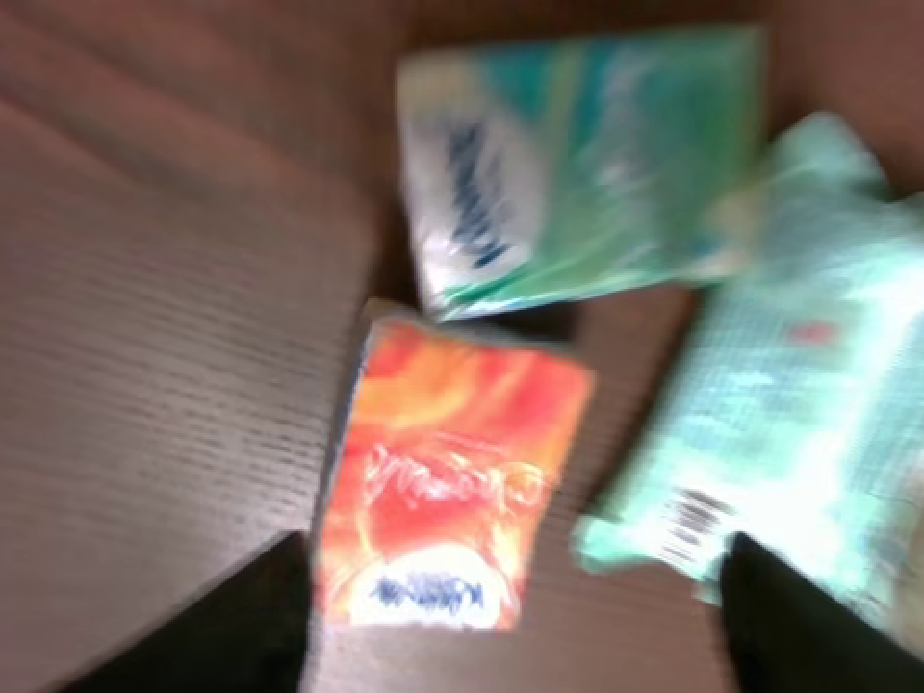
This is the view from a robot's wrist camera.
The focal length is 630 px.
The along-axis distance from the fingertips to the green packet near (846, 343) works out to 2.4 inches.
The approach depth from the fingertips to the teal packet near (580, 141) is about 2.4 inches.
The lateral shift required before the jaws line up with the green packet near (846, 343) is 3.1 inches to the right.
Viewed through the wrist-mounted camera, the teal packet near (580, 141) is displaced vertically from the gripper's boresight by 2.1 inches up.
Viewed through the wrist-mounted camera, the green packet near (846, 343) is displaced vertically from the gripper's boresight by 0.4 inches up.
To line the gripper up with the teal packet near (580, 141), it needs to move 0.6 inches to the right.
